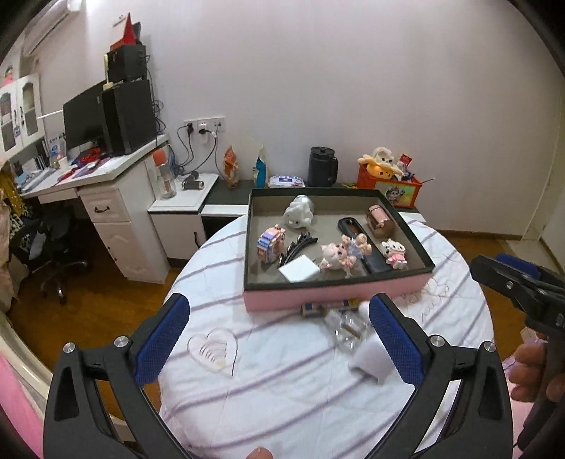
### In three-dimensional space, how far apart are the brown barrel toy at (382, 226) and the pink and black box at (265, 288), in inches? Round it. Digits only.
10

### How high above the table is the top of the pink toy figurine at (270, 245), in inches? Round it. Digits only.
2

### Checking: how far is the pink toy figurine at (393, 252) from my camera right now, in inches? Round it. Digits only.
13

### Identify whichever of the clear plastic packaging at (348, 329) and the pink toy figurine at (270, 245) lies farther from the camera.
pink toy figurine

